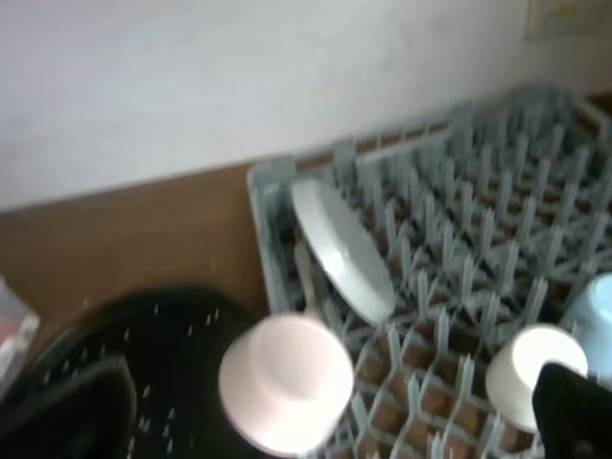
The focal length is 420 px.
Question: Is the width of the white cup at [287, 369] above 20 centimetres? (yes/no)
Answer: No.

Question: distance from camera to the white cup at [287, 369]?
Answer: Approximately 32.7 centimetres.

